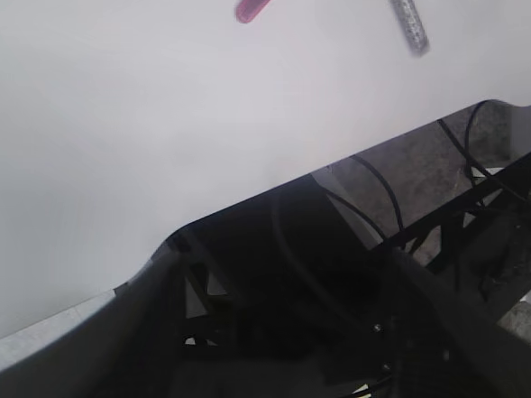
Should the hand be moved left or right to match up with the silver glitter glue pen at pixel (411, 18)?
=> right
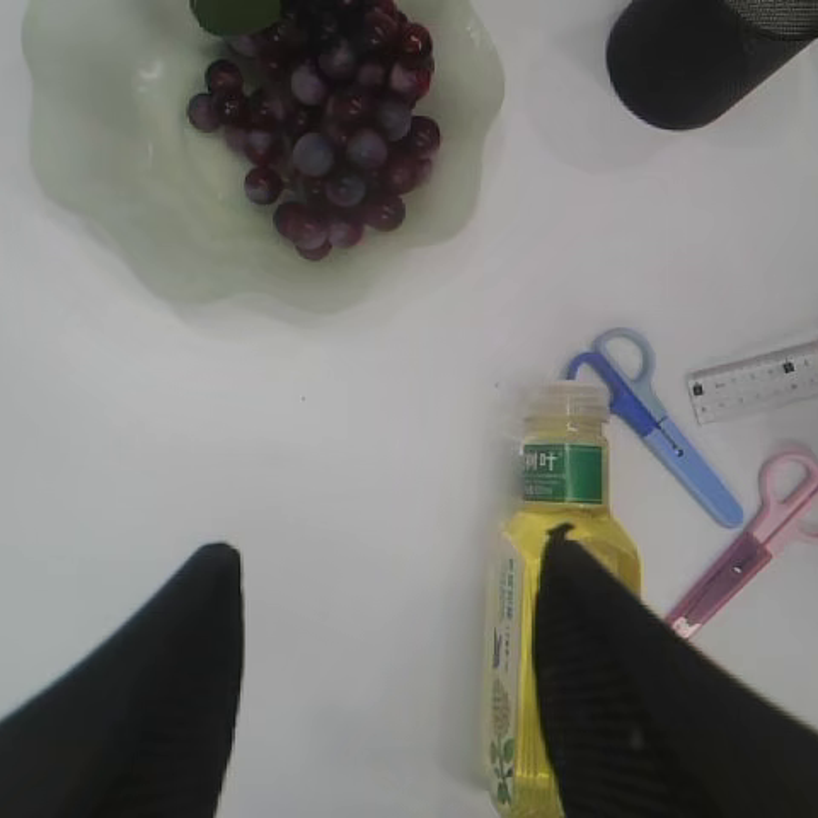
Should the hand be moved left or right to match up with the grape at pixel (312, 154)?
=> left
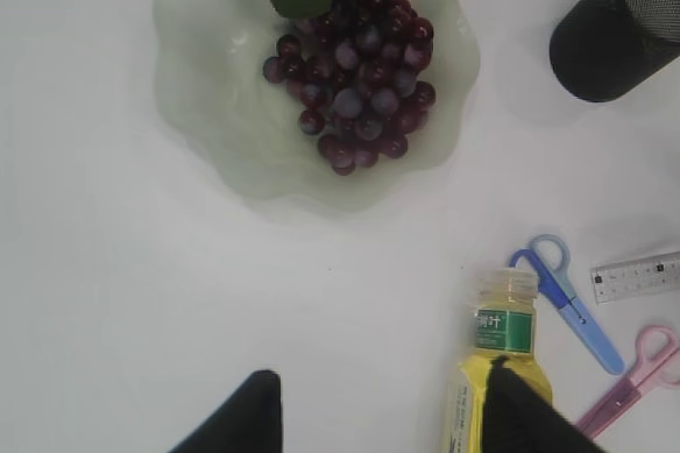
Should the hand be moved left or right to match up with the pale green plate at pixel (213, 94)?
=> left
